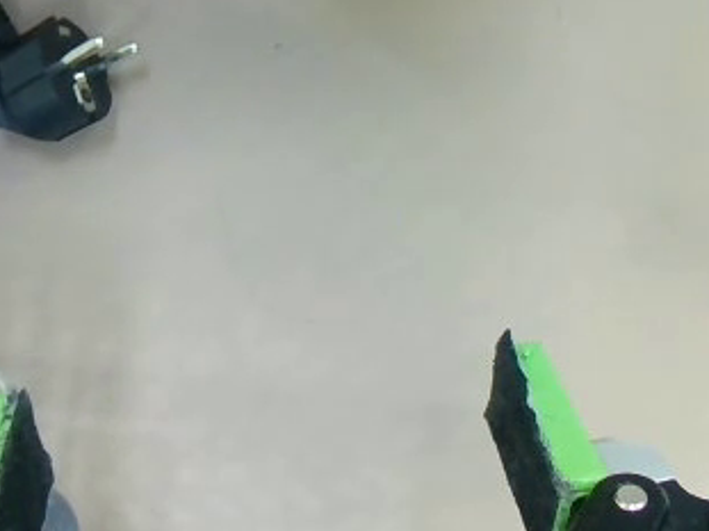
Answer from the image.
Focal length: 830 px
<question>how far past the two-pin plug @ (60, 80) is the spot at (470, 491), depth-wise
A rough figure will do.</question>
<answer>Approximately 53mm</answer>
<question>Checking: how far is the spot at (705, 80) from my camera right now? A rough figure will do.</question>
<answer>Approximately 280mm</answer>
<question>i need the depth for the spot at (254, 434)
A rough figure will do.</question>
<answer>Approximately 288mm</answer>
